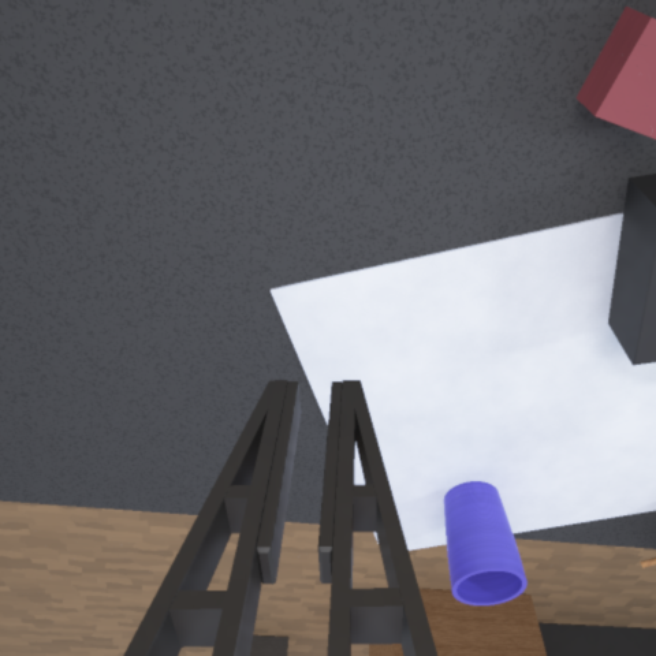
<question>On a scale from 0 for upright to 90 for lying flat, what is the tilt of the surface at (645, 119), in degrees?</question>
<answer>90</answer>
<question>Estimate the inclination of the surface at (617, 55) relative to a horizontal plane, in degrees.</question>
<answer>90</answer>
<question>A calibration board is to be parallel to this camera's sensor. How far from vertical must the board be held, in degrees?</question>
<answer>51</answer>
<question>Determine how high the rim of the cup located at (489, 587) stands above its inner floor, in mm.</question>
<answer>70</answer>
